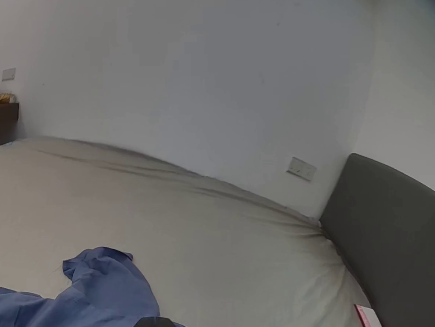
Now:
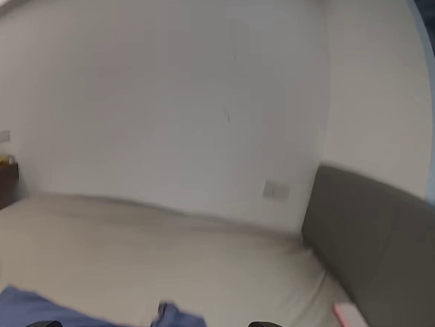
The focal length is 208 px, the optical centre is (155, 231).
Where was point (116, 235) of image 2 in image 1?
[117, 184]
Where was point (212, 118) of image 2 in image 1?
[245, 76]
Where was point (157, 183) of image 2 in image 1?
[172, 137]
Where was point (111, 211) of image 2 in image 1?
[115, 159]
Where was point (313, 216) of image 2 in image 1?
[336, 206]
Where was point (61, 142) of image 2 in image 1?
[70, 81]
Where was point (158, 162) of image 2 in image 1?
[176, 113]
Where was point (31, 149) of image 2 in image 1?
[35, 88]
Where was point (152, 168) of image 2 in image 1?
[168, 119]
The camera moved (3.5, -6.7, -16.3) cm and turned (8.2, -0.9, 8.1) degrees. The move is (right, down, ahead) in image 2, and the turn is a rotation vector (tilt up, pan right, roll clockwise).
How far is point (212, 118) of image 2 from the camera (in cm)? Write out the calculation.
Same point in image 1: (245, 76)
Lens distortion: too large to triangulate
Depth ≈ 109.3 cm
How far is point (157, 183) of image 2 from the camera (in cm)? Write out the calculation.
Same point in image 1: (172, 137)
Lens distortion: too large to triangulate
Depth ≈ 132.6 cm
